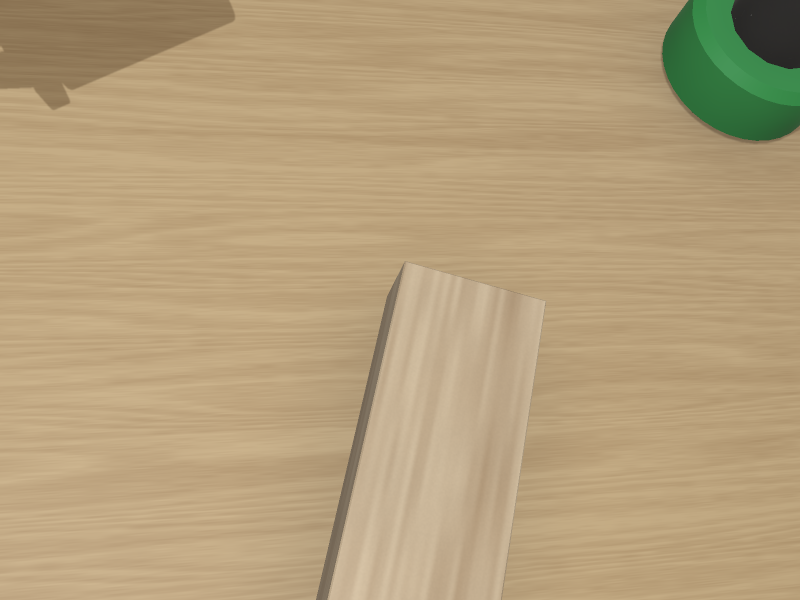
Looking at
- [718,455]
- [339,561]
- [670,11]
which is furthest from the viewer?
[670,11]

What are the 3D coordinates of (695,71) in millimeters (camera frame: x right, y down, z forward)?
(127, -98, 369)

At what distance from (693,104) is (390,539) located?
0.786 ft

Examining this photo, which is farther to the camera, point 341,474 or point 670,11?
point 670,11

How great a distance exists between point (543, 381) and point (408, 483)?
82 mm

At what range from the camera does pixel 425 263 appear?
1.088 feet

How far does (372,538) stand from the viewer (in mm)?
256

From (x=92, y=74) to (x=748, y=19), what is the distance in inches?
10.44

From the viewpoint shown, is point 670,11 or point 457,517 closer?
point 457,517

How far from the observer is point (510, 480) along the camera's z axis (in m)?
0.271

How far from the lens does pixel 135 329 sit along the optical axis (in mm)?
299

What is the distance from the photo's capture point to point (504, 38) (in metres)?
0.381

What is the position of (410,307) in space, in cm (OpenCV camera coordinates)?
(0.4, 0.2, 28.6)

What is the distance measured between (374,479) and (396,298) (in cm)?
6.1

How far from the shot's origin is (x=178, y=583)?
0.272 m

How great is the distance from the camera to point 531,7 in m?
0.391

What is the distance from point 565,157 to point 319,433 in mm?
159

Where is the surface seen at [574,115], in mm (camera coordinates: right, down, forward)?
(76, -80, 373)

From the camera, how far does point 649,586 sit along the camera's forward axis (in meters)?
0.302

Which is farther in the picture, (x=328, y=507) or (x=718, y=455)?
(x=718, y=455)

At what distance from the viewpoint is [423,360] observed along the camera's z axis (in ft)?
0.920

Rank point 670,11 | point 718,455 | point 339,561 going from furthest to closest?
point 670,11 > point 718,455 > point 339,561
